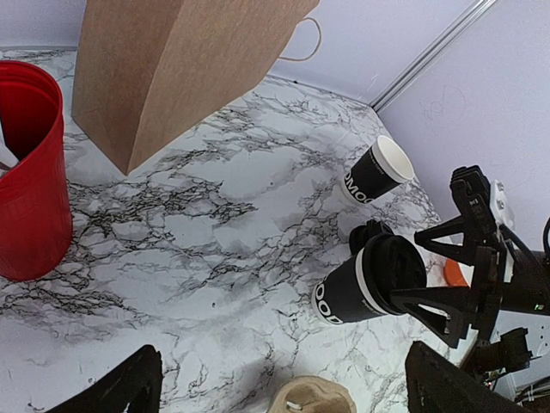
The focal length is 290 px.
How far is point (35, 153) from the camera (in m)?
0.11
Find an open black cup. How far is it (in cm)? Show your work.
Pixel: (378, 172)
Edges: (364, 152), (386, 193)
Size in pixels = sqrt((386 - 364)^2 + (193 - 152)^2) = 47 px
True size ≈ 7.7 cm
Depth = focal length * true size / size in pixels = 290 * 7.7 / 47 = 47.5 cm
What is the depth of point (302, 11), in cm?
35.7
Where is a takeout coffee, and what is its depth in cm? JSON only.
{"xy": [361, 288], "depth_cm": 26.7}
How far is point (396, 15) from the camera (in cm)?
56.0
